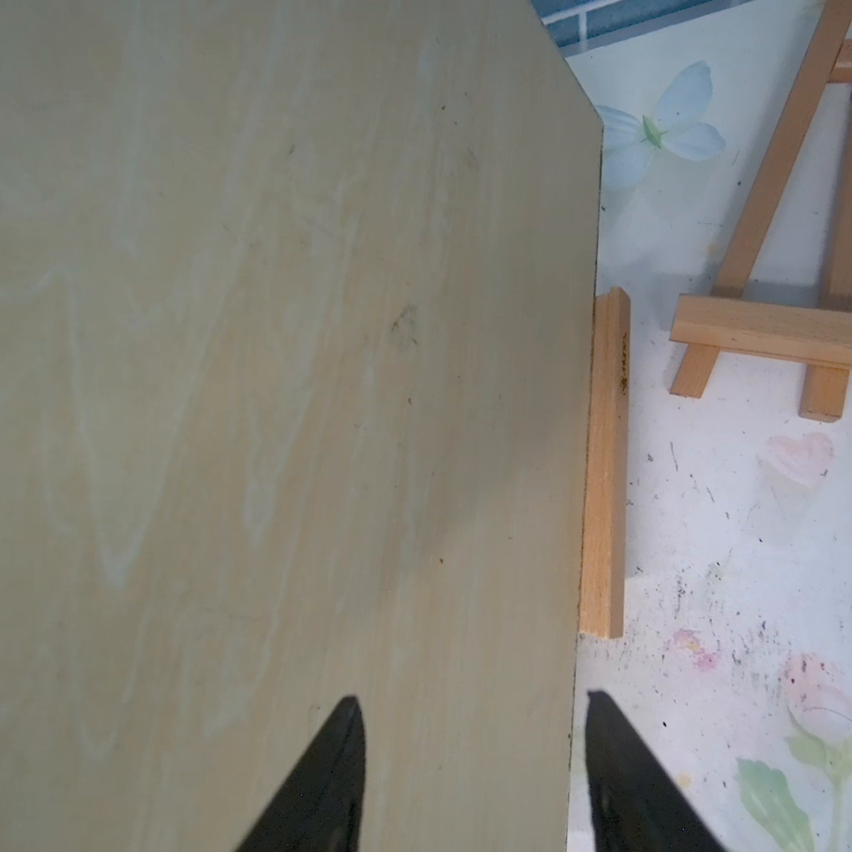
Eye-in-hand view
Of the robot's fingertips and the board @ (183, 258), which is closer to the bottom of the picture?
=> the robot's fingertips
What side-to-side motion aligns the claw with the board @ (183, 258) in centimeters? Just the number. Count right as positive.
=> -6.9
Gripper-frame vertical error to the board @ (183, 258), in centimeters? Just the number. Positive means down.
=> -7.3
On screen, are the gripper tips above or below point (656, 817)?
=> above
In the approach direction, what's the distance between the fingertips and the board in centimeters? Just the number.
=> 5.9
